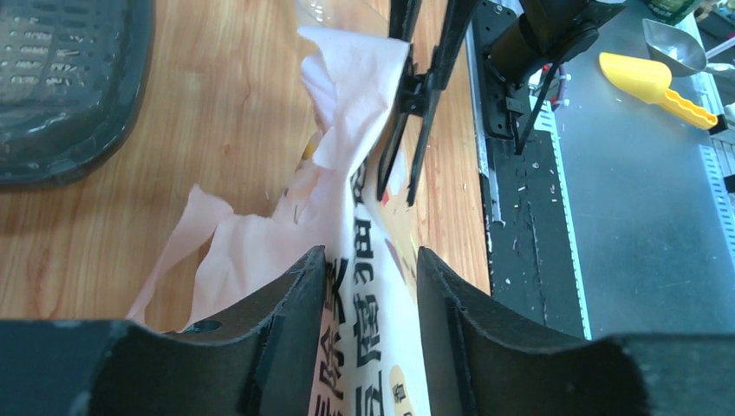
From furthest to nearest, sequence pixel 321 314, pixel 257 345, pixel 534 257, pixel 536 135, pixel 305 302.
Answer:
pixel 536 135
pixel 534 257
pixel 321 314
pixel 305 302
pixel 257 345

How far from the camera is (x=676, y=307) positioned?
0.484 meters

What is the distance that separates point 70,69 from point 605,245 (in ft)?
1.774

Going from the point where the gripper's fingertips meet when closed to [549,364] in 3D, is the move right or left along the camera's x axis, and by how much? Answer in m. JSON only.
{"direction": "right", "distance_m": 0.022}

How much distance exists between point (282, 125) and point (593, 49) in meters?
0.513

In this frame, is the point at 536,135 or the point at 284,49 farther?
the point at 536,135

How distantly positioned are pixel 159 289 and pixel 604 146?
0.556 m

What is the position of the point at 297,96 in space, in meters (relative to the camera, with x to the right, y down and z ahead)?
(-0.073, -0.109, 0.355)

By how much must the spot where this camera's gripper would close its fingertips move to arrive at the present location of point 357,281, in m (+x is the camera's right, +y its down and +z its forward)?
(-0.005, 0.009, -0.007)

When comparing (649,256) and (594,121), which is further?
(594,121)

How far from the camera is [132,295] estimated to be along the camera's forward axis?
0.260 m

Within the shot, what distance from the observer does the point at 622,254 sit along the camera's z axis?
471mm

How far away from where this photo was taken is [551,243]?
0.427m

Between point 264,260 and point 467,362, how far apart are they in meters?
0.122

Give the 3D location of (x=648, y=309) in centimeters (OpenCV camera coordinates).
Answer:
(34.2, 12.2, 46.2)

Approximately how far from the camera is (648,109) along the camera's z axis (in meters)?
0.590

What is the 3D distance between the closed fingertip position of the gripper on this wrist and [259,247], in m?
0.058

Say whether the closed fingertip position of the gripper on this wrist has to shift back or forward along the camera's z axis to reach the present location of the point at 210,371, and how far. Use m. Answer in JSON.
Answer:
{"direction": "back", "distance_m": 0.100}

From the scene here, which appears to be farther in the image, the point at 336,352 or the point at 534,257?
the point at 534,257

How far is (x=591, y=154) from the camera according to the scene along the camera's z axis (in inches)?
19.77

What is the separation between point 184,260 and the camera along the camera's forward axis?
10.95 inches

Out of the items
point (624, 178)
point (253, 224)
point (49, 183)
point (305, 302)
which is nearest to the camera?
point (305, 302)

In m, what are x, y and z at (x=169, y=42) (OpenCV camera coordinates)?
(-0.176, -0.145, 0.319)

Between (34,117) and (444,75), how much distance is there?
0.695 ft

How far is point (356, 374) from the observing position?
0.135m

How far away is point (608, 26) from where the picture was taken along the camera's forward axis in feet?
1.999

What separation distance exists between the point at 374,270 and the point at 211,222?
0.583ft
